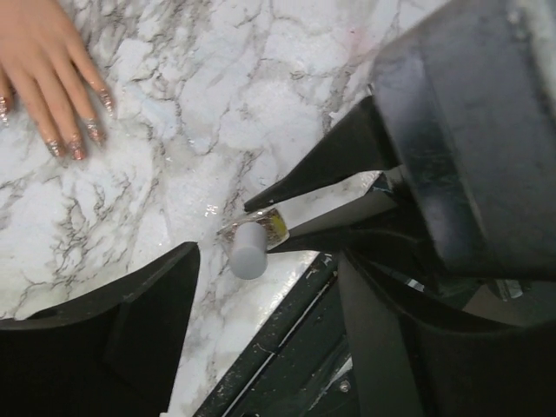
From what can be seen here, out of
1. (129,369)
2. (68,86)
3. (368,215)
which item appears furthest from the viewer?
(68,86)

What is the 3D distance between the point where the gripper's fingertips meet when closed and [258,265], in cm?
1.1

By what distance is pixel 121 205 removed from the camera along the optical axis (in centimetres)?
33.2

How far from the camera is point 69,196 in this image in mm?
330

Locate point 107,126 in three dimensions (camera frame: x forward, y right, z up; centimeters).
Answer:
(32.6, -16.7, 8.3)

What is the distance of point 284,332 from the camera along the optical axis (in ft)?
1.161

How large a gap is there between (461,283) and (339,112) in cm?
25.9

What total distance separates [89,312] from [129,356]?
0.017 meters

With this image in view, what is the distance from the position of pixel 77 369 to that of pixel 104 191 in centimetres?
30.3

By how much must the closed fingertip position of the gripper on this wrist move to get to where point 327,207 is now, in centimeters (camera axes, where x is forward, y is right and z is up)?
(18.9, 5.4, 2.4)

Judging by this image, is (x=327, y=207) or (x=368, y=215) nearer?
(x=368, y=215)

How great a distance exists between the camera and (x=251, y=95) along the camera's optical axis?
328 millimetres

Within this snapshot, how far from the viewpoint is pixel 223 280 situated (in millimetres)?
342

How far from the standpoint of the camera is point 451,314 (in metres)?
0.076

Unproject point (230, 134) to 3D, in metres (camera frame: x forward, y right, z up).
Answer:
(0.330, -0.048, 0.076)

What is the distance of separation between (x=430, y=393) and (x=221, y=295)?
0.299 m

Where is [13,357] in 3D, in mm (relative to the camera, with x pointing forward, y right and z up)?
(51, -40, -22)

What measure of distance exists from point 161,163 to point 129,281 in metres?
0.252

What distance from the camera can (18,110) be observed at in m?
0.322

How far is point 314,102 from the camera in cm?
33.0

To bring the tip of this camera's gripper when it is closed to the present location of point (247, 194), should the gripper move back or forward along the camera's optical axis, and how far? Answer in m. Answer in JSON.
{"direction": "forward", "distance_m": 0.186}

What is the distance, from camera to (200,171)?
0.332m

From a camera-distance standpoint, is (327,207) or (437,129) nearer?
(437,129)

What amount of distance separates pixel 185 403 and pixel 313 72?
0.360m

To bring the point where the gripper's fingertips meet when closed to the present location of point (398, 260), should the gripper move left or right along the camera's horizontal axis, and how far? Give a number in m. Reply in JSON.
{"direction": "right", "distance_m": 0.050}

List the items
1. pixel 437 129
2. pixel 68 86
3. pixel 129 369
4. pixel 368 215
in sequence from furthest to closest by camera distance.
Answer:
1. pixel 68 86
2. pixel 368 215
3. pixel 129 369
4. pixel 437 129
